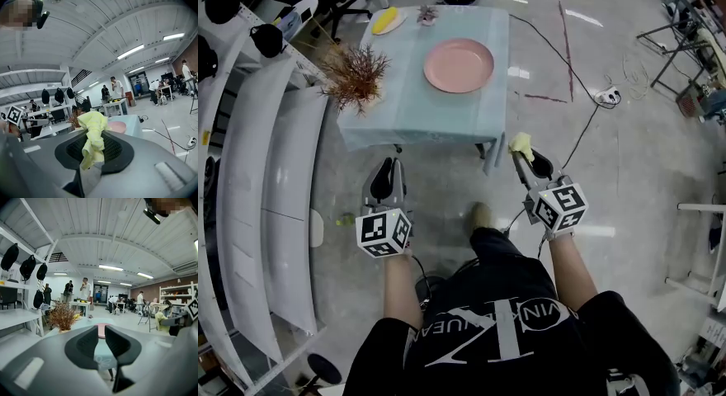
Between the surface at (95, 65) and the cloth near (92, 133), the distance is 3.62 metres.
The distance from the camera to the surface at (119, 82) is 2.38 metres.
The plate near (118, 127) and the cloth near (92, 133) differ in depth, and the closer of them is the cloth.
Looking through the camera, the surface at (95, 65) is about 3.09 metres away.
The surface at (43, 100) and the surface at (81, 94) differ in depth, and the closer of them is the surface at (43, 100).
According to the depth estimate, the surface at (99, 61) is 2.88 metres from the camera.
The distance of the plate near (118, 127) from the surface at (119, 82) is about 2.21 metres.
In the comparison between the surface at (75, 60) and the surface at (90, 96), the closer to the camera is the surface at (75, 60).
